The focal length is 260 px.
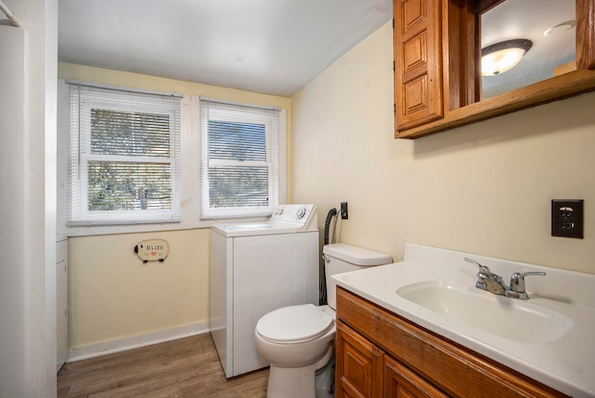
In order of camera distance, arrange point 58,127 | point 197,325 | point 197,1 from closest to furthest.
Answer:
point 197,1 < point 58,127 < point 197,325

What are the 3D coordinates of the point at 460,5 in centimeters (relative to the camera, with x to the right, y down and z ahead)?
(73, -87, 117)

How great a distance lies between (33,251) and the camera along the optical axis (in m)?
1.24

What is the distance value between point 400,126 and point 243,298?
149cm

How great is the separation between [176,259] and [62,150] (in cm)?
122

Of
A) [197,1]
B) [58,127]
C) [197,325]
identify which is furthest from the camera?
[197,325]

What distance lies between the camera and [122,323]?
2.17 metres

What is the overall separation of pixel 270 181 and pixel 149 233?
123 centimetres

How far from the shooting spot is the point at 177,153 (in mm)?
2356

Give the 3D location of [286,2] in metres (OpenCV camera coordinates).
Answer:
(-0.06, -1.09, 1.44)

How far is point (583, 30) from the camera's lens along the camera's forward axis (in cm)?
78

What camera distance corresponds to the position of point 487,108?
1015mm

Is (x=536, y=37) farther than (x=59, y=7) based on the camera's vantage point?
No

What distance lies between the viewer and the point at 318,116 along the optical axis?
7.75 ft

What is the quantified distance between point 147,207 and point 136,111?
32.9 inches

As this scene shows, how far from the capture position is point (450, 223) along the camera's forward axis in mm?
1293

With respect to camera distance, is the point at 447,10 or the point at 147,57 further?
the point at 147,57

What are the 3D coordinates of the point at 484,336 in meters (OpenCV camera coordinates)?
(0.49, 0.36, 0.69)

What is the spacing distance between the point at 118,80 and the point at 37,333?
192cm

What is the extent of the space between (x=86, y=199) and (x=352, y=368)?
228 centimetres

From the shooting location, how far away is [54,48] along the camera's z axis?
4.48ft

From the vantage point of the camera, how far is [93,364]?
1958 mm

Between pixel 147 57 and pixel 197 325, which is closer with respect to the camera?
pixel 147 57
